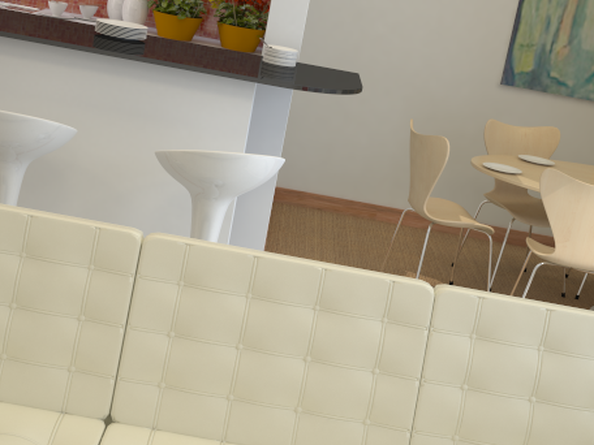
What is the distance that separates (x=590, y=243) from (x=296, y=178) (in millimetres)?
2582

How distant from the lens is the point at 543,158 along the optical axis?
684cm

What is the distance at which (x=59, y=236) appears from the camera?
3.01m

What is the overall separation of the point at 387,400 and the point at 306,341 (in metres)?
0.26

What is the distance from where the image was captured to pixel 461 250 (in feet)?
23.9

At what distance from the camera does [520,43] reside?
734 cm

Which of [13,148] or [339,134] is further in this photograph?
[339,134]

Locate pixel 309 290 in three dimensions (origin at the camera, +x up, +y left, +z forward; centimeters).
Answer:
(-18, -3, 303)

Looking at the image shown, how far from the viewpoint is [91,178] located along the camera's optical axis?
4.43 m

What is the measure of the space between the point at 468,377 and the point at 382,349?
0.24 m

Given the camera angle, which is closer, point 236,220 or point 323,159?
point 236,220

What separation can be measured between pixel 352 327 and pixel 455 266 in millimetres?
3475

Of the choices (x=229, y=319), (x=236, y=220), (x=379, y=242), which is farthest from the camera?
(x=379, y=242)

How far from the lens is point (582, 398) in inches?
120

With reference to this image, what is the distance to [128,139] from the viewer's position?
4387 mm

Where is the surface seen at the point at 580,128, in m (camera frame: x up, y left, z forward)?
(0.61, -1.83, 7.48)

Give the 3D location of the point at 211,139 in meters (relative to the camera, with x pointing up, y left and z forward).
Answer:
(0.32, 0.33, 4.38)

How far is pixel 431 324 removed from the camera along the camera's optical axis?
304 centimetres

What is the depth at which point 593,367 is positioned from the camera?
306 centimetres

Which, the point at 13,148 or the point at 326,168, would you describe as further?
the point at 326,168

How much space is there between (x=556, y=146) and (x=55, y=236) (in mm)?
4430

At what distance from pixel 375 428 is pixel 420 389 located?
0.51ft

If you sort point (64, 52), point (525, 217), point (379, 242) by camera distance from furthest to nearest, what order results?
1. point (379, 242)
2. point (525, 217)
3. point (64, 52)
